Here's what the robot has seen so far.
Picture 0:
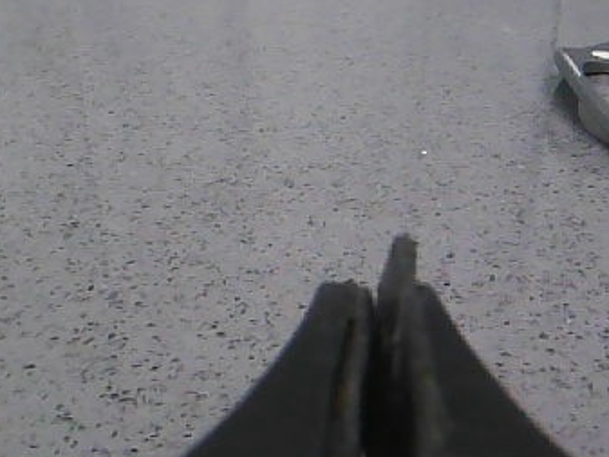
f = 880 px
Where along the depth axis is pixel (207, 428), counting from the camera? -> 0.242 m
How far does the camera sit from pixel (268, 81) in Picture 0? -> 0.499 m
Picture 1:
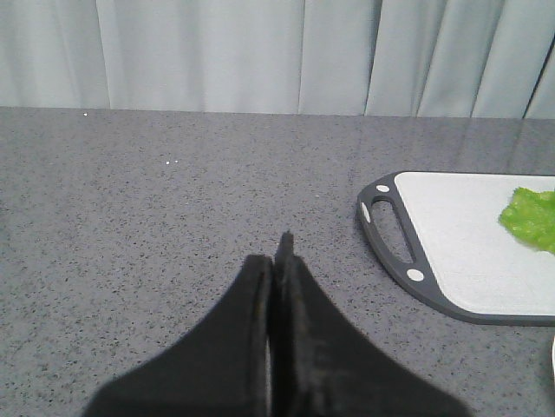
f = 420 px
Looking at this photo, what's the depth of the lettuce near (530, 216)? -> 0.468 m
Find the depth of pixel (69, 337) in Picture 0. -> 0.281 m
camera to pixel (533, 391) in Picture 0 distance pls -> 0.253 m
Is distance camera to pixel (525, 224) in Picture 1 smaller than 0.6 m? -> yes
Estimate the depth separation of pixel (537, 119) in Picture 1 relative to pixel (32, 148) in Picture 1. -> 0.153 m
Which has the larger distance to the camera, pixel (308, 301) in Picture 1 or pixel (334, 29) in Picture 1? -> pixel (334, 29) in Picture 1
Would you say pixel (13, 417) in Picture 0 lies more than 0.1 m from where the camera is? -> yes
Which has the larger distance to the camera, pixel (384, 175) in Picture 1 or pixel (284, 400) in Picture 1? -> pixel (384, 175) in Picture 1
